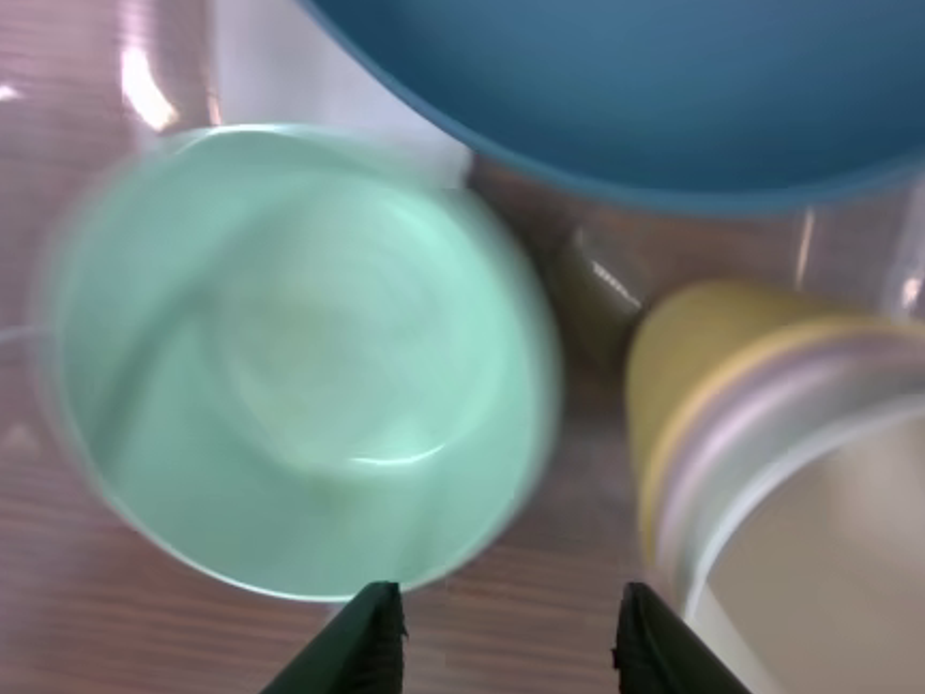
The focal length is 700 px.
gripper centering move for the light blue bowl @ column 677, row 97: right: 0.04 m and up: 0.06 m
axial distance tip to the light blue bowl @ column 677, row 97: 0.11 m
